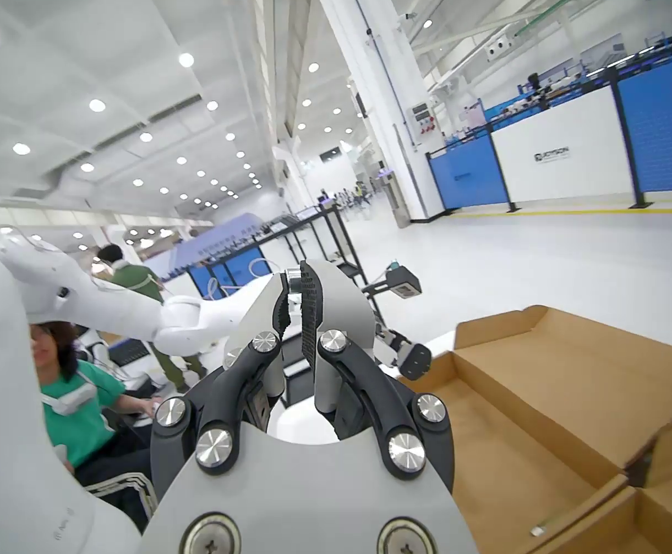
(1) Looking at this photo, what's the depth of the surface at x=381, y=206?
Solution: ~5.28 m
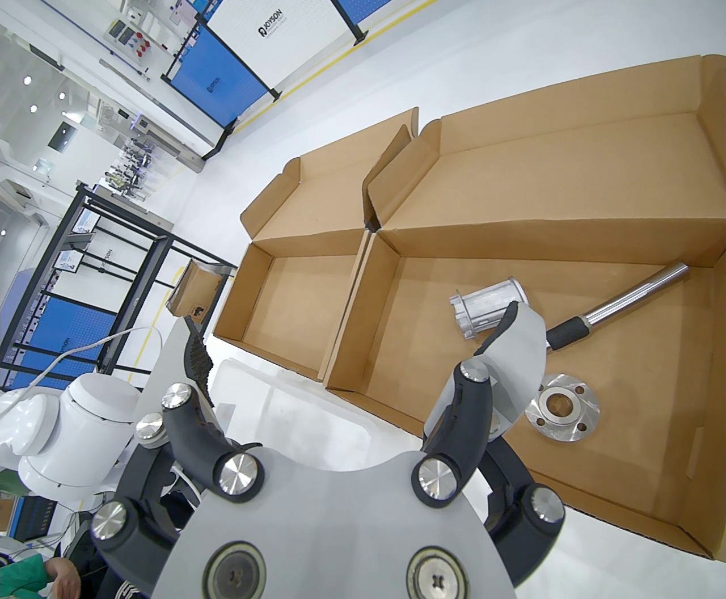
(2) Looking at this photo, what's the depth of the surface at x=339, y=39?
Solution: ~2.64 m
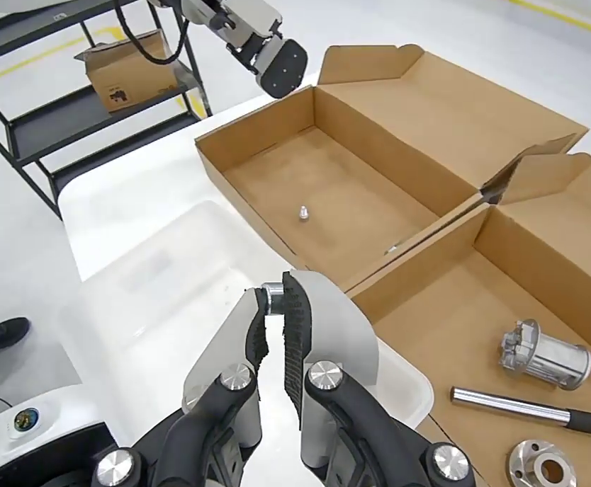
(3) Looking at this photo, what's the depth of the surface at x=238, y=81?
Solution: ~2.05 m
